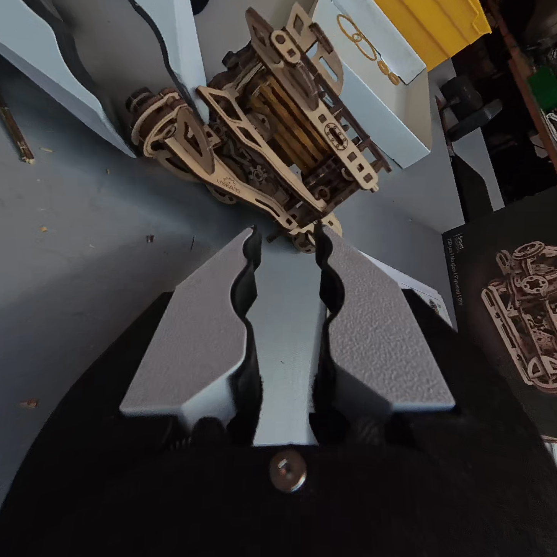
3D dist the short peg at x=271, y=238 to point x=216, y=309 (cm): 8.6
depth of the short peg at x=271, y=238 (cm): 16.8
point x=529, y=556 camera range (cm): 4.3
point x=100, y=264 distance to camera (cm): 13.8
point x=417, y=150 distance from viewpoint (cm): 30.4
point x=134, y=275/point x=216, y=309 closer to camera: point x=216, y=309
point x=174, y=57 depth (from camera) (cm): 11.5
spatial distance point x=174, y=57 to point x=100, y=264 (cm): 9.0
